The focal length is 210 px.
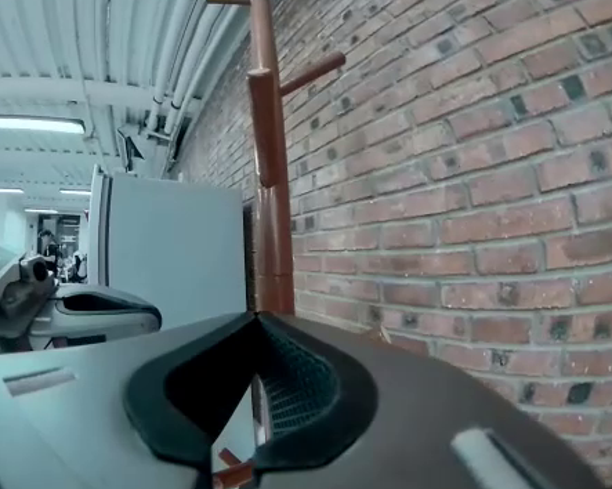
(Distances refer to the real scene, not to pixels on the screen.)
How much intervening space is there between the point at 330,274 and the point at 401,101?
44.7cm

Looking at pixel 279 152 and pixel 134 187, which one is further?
pixel 134 187

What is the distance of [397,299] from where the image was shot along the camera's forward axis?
1.437 ft

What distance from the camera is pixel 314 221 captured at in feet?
1.968

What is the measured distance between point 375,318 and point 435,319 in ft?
0.443

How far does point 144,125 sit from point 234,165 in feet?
7.266

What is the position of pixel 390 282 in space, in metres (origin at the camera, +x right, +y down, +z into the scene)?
(0.181, 0.083, 0.449)

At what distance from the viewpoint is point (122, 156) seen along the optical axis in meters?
2.181

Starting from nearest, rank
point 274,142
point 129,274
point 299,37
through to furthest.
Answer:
1. point 274,142
2. point 129,274
3. point 299,37

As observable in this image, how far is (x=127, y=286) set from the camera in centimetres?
48.9

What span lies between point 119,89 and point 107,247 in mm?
2089

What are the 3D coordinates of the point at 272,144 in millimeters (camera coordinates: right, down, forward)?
(-22, -73, 139)

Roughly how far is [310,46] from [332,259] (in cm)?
70.7

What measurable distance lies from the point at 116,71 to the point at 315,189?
2322mm

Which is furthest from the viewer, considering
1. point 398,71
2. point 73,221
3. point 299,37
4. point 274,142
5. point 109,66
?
point 73,221

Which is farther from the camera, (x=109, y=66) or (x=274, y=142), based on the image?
(x=109, y=66)

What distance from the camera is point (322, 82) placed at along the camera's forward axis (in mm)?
521

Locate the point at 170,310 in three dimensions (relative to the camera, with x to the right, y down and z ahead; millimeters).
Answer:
(-430, 230, 583)

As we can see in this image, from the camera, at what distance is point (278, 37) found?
2.106ft

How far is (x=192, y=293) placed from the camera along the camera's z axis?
638mm

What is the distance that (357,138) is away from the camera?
0.472 metres

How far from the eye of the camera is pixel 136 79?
3.979 feet

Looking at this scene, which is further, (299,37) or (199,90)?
(199,90)
